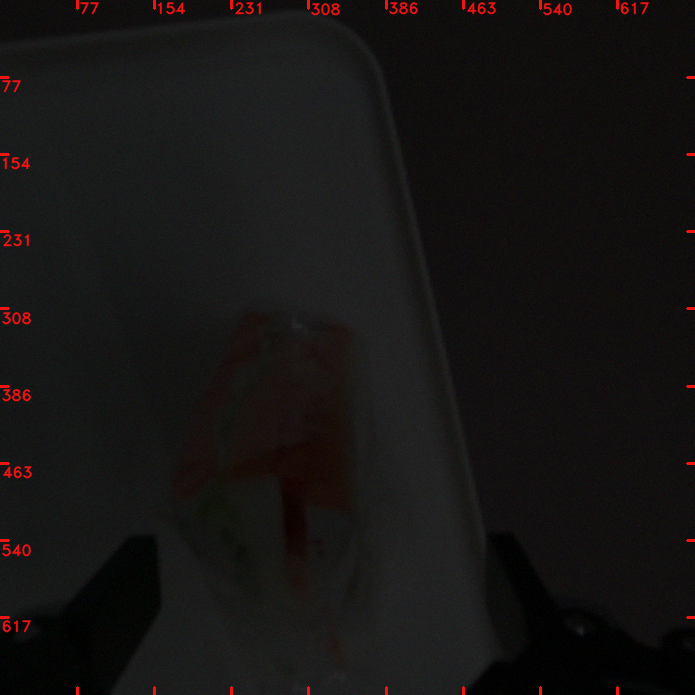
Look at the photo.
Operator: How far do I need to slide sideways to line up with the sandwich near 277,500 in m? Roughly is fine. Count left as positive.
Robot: 0.01
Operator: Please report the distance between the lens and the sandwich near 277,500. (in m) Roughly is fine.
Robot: 0.13
